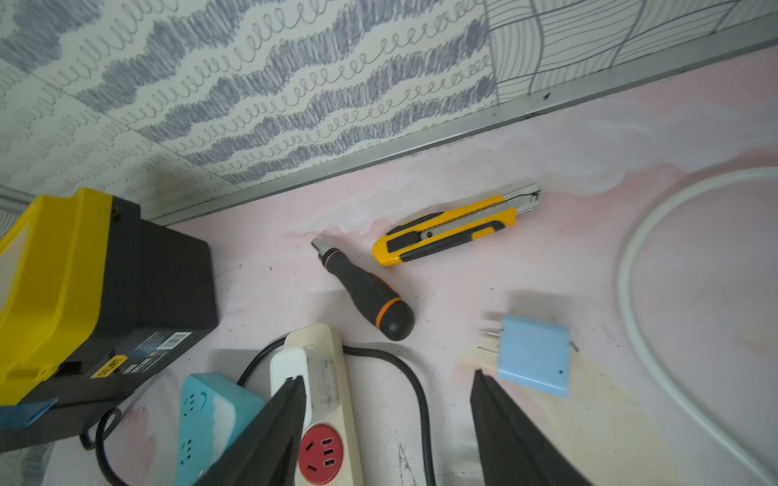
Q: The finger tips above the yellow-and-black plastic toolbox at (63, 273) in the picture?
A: No.
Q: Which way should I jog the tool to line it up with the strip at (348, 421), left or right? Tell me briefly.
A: It's left for the strip at (348, 421).
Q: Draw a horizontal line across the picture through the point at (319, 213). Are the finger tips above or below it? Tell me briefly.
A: In the picture, the finger tips are below the point at (319, 213).
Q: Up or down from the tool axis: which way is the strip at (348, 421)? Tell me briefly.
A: Shift down.
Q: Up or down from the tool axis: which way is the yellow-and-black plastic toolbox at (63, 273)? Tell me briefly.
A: Go down.
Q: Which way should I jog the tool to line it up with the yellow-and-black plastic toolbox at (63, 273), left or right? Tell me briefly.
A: It's left for the yellow-and-black plastic toolbox at (63, 273).
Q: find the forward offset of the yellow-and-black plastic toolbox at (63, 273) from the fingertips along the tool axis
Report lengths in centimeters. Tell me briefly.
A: About 15.1 cm.
